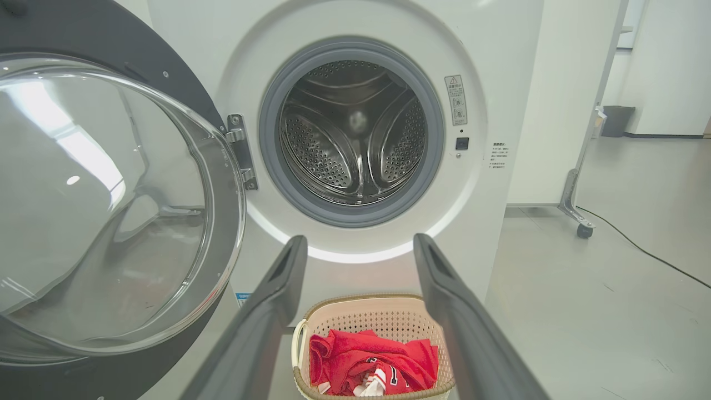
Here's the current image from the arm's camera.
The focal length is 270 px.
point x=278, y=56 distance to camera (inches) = 17
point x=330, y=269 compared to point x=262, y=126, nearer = point x=262, y=126
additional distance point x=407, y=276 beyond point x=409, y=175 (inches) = 4
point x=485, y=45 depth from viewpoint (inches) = 14
